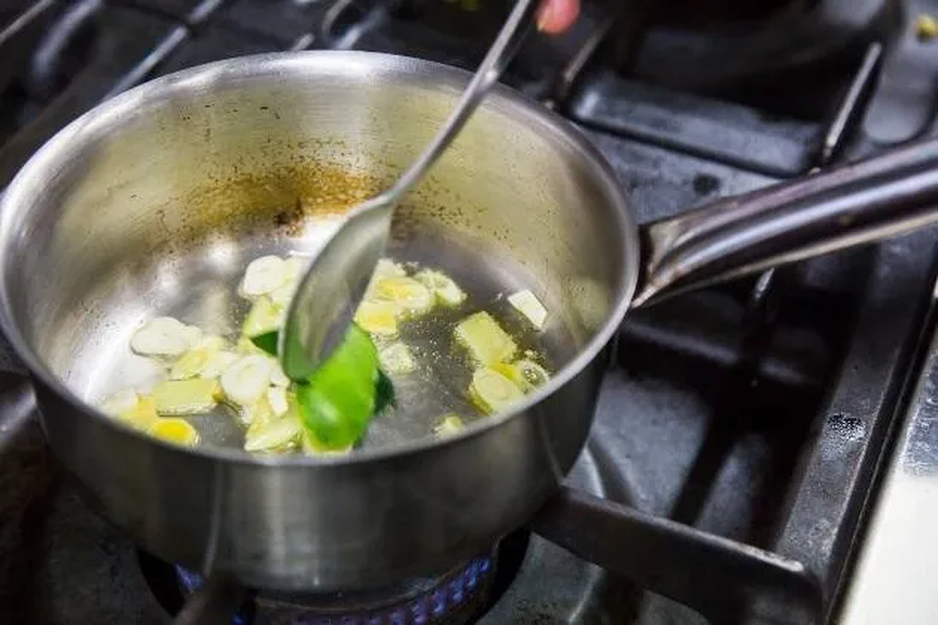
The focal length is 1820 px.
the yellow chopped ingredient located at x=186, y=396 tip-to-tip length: 0.7 inches
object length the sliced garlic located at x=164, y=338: 0.8 inches
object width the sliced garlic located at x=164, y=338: 0.5 inches
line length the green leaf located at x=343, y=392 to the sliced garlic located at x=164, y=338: 3.2 inches
